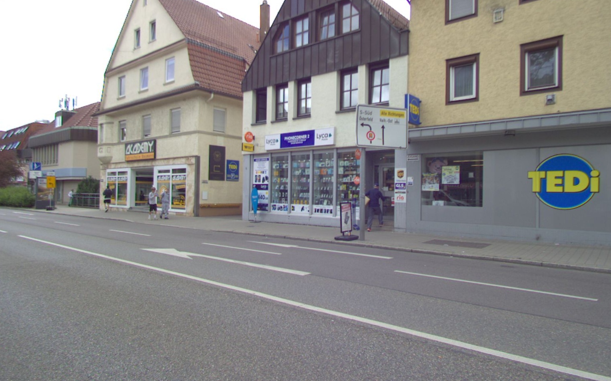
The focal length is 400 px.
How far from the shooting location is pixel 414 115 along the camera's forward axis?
13.6 meters

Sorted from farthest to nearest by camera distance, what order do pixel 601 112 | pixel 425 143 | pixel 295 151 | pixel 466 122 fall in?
pixel 295 151 > pixel 425 143 > pixel 466 122 > pixel 601 112

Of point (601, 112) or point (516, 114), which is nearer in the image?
point (601, 112)

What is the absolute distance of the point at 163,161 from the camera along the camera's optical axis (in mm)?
24407

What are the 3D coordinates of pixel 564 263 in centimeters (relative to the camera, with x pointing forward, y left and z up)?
(834, -530, -145)

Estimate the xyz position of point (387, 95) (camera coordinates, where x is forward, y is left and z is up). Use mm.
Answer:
(15267, -3146, 3549)

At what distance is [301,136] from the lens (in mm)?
17094

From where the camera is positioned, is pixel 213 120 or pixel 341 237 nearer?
pixel 341 237

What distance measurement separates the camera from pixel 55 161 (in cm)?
4529

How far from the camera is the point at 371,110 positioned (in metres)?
12.0

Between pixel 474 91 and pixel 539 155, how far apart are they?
281cm

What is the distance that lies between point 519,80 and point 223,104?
639 inches

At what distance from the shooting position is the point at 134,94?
27.0 metres

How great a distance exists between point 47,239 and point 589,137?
1560 cm

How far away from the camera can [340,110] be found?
16.4 meters

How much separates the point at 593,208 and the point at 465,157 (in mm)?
4158

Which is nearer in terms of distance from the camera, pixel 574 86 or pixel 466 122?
pixel 574 86

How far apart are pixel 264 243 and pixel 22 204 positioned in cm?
3085

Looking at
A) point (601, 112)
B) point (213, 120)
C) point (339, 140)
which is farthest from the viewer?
point (213, 120)

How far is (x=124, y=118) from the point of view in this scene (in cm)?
2792

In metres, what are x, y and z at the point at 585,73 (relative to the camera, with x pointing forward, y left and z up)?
(10.91, -7.57, 3.09)

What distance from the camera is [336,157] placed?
19807 mm

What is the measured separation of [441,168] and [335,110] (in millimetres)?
4868
